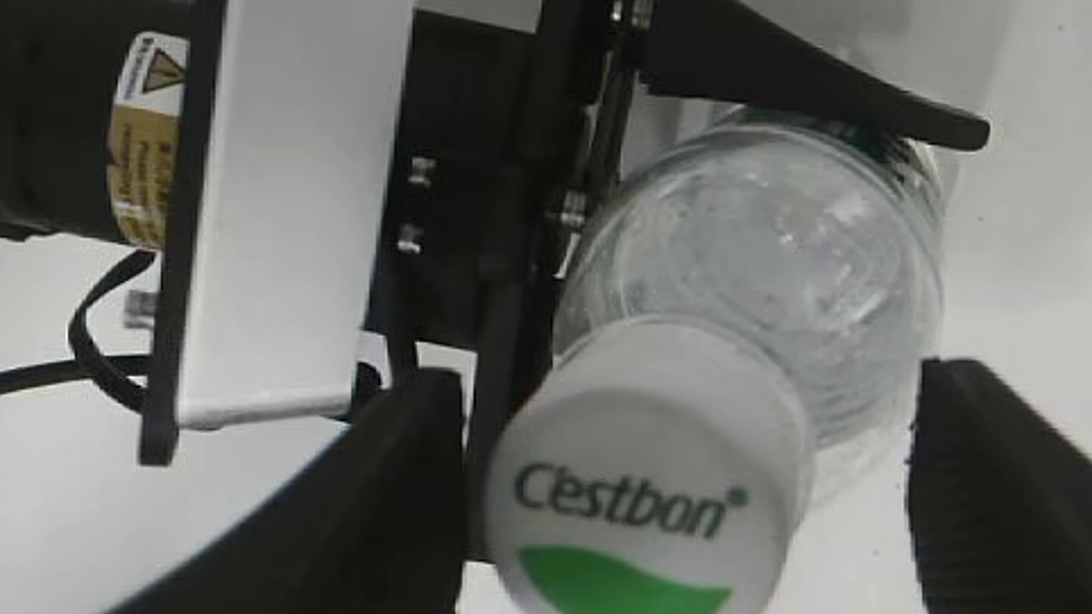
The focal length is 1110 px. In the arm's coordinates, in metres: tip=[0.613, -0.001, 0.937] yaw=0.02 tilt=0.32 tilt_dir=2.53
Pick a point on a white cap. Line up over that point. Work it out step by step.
White cap: pixel (646, 490)
Where the gripper would land: (690, 444)
Error right in the image ≈ 0.002 m
Error up in the image ≈ 0.007 m (as if seen from straight overhead; perspective puts the point's pixel below the landing spot)
Image right, in the arm's axes = (cos(yaw), sin(yaw)) = (cos(0.02), sin(0.02)) = (1.000, 0.020)
Image up, in the arm's axes = (-sin(yaw), cos(yaw)) = (-0.020, 1.000)
Move = error right × image right + error up × image up = 0.002 × (1.000, 0.020) + 0.007 × (-0.020, 1.000) = (0.002, 0.007) m
Target = tip + move = (0.613, -0.001) + (0.002, 0.007) = (0.615, 0.006) m
Length of the move = √(0.002² + 0.007²) = 0.007 m
Lined up before moving (within 0.02 m)? 0.007 < 0.02, so yes
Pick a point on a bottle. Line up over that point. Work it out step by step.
Bottle: pixel (753, 300)
Where the gripper would land: (690, 444)
Error right in the image ≈ 0.001 m
Error up in the image ≈ 0.007 m
Image right, in the arm's axes = (cos(yaw), sin(yaw)) = (cos(0.02), sin(0.02)) = (1.000, 0.020)
Image up, in the arm's axes = (-sin(yaw), cos(yaw)) = (-0.020, 1.000)
Move = error right × image right + error up × image up = 0.001 × (1.000, 0.020) + 0.007 × (-0.020, 1.000) = (0.001, 0.007) m
Target = tip + move = (0.613, -0.001) + (0.001, 0.007) = (0.614, 0.006) m
Length of the move = √(0.001² + 0.007²) = 0.007 m
Lined up before moving (within 0.02 m)? 0.007 < 0.02, so yes
